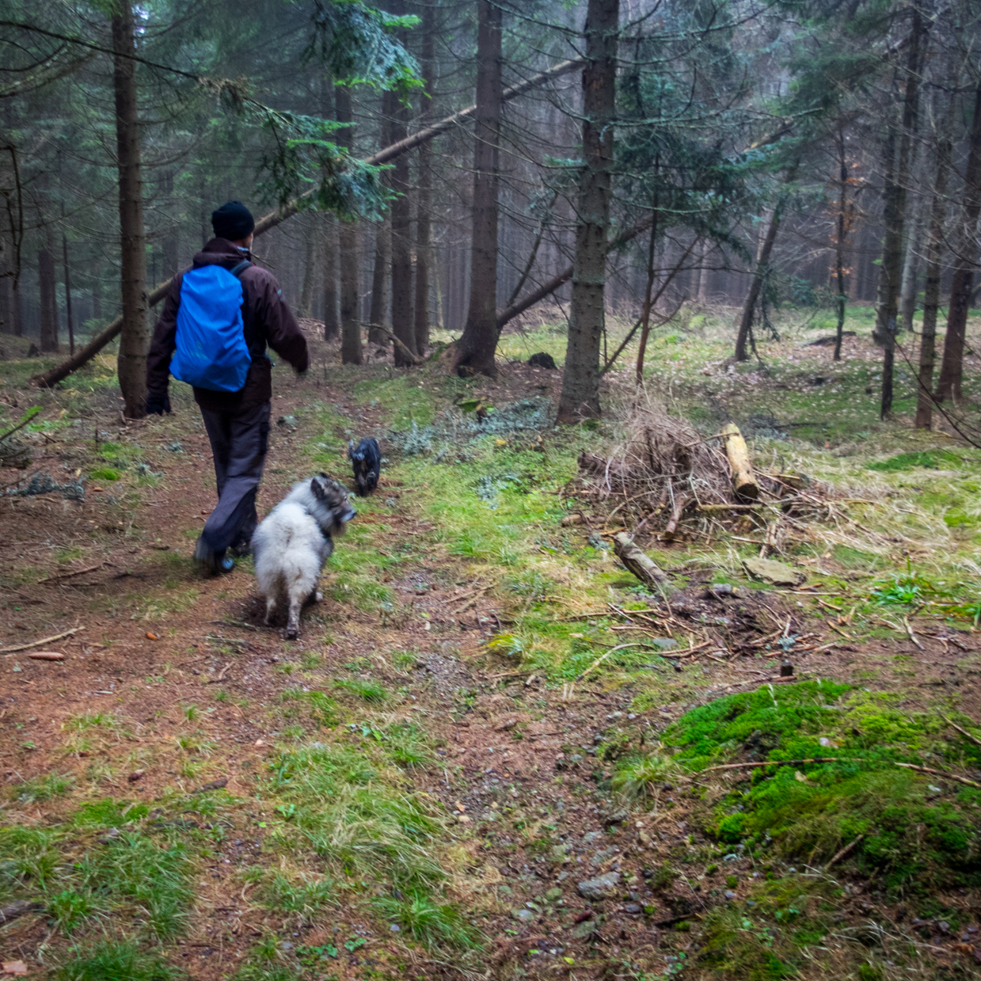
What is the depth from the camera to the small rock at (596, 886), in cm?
309.8
